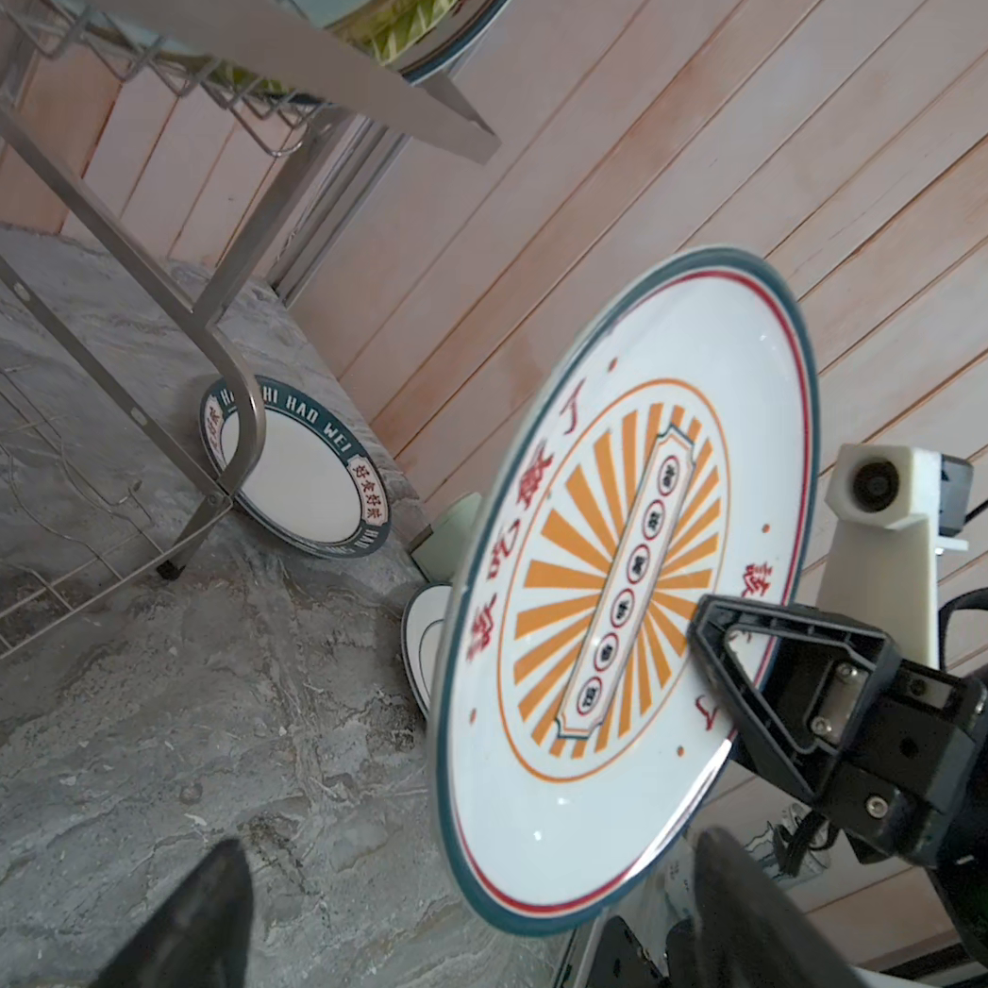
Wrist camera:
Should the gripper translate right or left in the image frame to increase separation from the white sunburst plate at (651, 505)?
Left
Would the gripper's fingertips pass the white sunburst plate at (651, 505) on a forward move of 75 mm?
Nope
